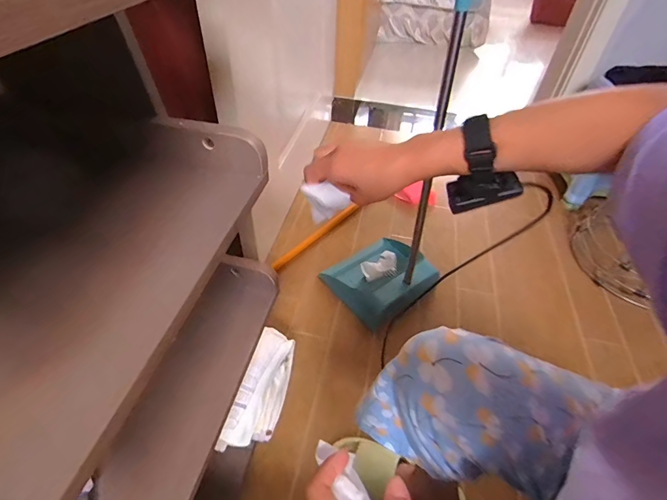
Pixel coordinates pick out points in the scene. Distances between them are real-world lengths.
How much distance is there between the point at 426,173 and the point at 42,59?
478 mm

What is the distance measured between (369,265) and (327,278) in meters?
0.12

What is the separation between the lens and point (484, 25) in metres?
2.07

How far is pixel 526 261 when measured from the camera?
1042 mm

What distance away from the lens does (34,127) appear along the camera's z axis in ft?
1.48

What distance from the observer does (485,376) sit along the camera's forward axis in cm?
36.0

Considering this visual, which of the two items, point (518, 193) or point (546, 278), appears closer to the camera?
point (518, 193)

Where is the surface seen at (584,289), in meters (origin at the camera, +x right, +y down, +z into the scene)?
(0.665, 0.105, 1.002)

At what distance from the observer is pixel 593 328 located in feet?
3.03

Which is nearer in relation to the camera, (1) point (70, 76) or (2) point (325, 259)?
(1) point (70, 76)

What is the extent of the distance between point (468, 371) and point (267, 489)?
507 mm

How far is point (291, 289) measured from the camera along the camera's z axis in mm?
996

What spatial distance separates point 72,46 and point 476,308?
0.95 metres

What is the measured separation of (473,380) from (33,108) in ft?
1.94

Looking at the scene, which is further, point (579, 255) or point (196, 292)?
point (579, 255)

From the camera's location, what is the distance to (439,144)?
365 mm

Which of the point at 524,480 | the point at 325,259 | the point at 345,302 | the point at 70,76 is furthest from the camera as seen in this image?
the point at 325,259

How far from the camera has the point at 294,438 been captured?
727 mm

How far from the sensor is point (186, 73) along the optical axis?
2.440ft

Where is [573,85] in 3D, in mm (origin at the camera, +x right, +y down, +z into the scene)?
(858, -589, 1323)

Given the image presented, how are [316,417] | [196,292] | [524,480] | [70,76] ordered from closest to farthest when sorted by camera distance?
[196,292] < [524,480] < [70,76] < [316,417]

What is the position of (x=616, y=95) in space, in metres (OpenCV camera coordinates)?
(0.221, -0.121, 0.289)

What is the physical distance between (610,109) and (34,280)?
1.679 ft
